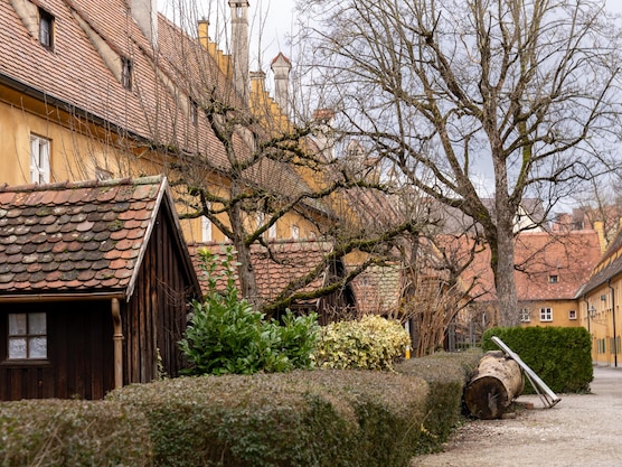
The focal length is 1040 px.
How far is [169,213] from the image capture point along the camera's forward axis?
13.1 m

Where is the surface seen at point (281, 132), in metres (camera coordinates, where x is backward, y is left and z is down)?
(-15.90, 0.45, -1.54)

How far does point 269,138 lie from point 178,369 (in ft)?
14.4

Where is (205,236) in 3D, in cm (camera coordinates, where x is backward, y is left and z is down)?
(-3388, 344, 11)

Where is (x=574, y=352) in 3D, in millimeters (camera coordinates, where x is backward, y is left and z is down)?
(-28034, -7120, 3205)

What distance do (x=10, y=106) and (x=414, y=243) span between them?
930cm

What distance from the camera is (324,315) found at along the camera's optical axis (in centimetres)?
2317

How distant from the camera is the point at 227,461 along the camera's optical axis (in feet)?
21.6

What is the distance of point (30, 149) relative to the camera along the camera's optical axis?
2275 centimetres

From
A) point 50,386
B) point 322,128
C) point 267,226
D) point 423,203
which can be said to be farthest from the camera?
point 423,203

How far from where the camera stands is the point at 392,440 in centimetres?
934

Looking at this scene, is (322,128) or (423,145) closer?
(322,128)

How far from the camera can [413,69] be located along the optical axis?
100 feet

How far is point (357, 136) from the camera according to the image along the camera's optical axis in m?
27.1

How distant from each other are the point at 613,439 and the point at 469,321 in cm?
2950

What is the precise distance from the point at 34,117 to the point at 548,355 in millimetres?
14803

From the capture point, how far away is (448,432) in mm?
15198

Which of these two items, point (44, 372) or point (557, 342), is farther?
point (557, 342)

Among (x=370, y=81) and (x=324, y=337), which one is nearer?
(x=324, y=337)

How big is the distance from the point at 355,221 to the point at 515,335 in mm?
10201

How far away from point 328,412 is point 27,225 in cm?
635

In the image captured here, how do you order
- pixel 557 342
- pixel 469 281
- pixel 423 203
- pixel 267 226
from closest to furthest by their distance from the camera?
1. pixel 267 226
2. pixel 423 203
3. pixel 557 342
4. pixel 469 281

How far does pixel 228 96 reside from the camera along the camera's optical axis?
607 inches
